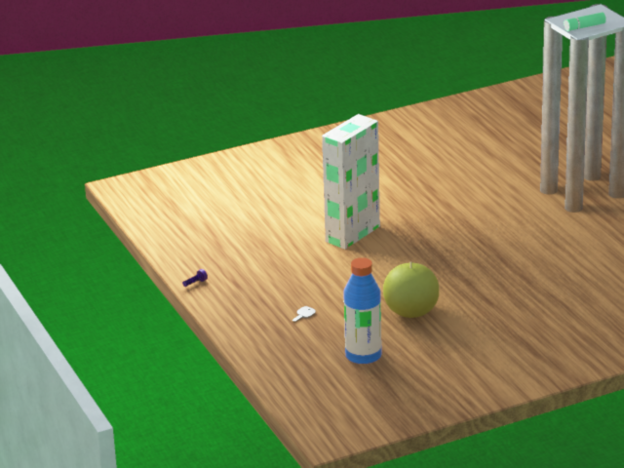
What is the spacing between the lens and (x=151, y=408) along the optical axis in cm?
439.2

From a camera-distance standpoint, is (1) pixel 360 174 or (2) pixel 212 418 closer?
(1) pixel 360 174

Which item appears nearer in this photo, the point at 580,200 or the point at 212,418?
the point at 580,200

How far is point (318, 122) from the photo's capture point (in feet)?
17.962

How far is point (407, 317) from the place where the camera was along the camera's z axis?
3.232m

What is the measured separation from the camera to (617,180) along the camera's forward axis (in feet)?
11.568

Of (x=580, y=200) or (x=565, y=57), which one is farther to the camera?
(x=565, y=57)

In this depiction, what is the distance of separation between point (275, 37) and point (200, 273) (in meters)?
2.648

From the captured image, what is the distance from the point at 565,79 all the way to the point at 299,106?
5.568ft

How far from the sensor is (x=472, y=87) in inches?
221.33

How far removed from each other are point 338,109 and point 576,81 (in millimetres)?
2173

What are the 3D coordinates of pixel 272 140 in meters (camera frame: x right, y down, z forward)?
(-0.069, -0.162, 3.757)

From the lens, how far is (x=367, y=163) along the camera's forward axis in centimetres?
340.1

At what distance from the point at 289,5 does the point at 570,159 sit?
8.454 ft

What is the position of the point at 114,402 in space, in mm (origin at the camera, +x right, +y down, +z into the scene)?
(-403, 343, 4415)

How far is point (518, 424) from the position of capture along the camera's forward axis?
4302 millimetres

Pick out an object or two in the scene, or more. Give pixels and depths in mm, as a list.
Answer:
- battery (585,21): 3378 mm

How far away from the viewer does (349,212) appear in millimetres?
3403
